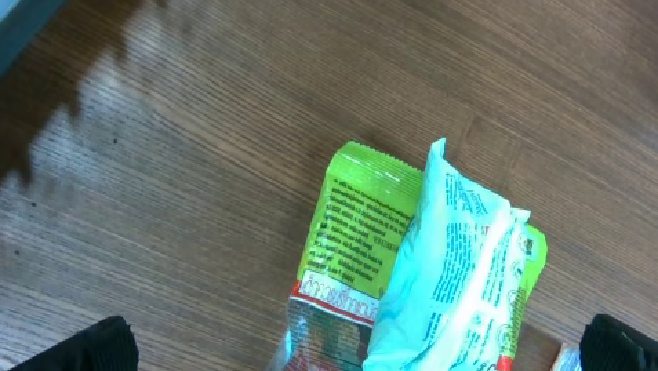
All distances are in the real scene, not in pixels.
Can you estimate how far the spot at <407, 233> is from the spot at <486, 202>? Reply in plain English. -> Straight-line distance, the spot at <486, 202> to the spot at <407, 233>: 4.2 cm.
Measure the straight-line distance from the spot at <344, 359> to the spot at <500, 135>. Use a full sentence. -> As the crow flies, the spot at <344, 359> to the spot at <500, 135> is 16.6 cm.
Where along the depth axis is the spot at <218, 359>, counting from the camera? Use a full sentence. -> In camera coordinates, the spot at <218, 359> has a depth of 22.1 cm.
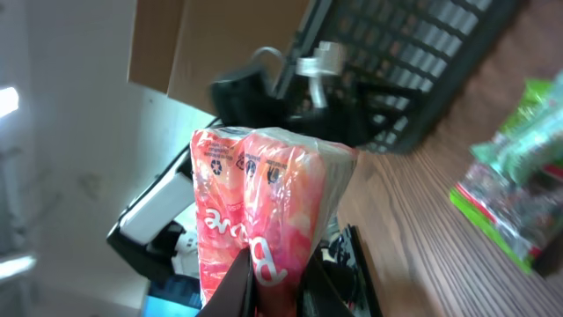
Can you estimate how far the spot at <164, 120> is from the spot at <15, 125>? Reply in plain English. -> Straight-line distance, the spot at <15, 125> to the spot at <164, 120>: 157.9 cm.
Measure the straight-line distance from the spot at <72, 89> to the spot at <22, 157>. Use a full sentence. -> As the crow flies, the spot at <72, 89> to the spot at <22, 157> is 106.2 cm.
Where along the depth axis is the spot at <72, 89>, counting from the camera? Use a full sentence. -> In camera coordinates, the spot at <72, 89> has a depth of 285.1 cm.
